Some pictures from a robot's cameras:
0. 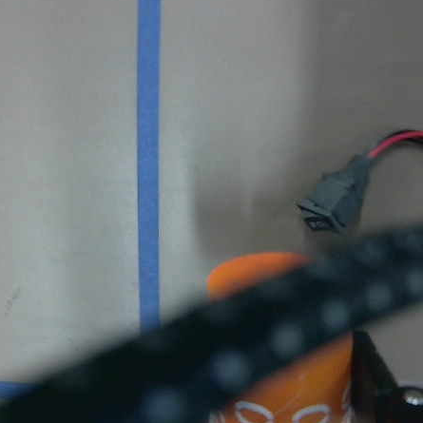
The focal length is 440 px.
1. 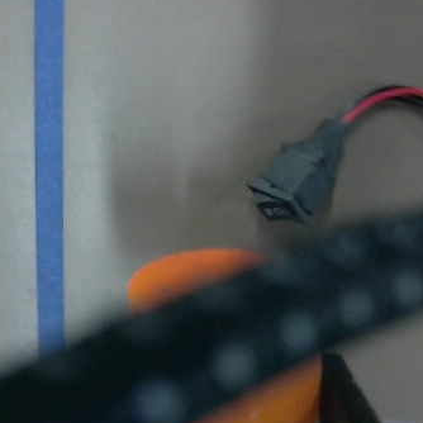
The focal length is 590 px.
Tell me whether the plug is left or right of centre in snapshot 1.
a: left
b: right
b
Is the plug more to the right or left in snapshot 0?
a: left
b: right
b
